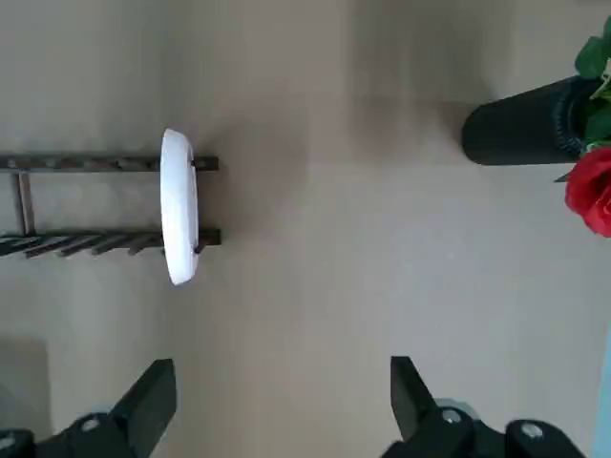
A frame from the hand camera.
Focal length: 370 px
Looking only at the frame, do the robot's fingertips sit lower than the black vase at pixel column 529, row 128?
yes
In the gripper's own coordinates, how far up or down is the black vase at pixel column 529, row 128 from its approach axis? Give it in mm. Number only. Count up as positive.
141
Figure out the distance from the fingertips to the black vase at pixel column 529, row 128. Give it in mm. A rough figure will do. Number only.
419
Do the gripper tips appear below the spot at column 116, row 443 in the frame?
no
